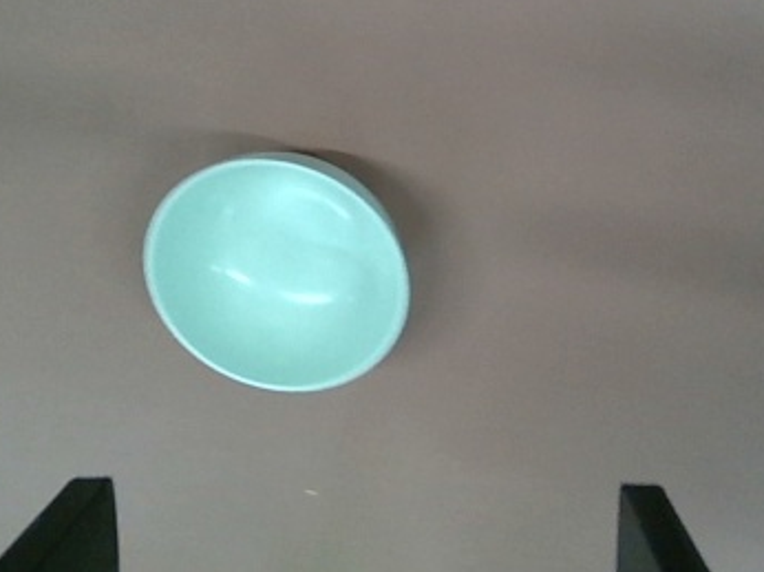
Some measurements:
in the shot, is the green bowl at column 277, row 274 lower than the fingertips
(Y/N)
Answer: N.
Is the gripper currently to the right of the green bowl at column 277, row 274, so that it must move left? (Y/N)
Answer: Y
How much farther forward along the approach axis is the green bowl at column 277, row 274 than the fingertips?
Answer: 32.5 cm ahead.
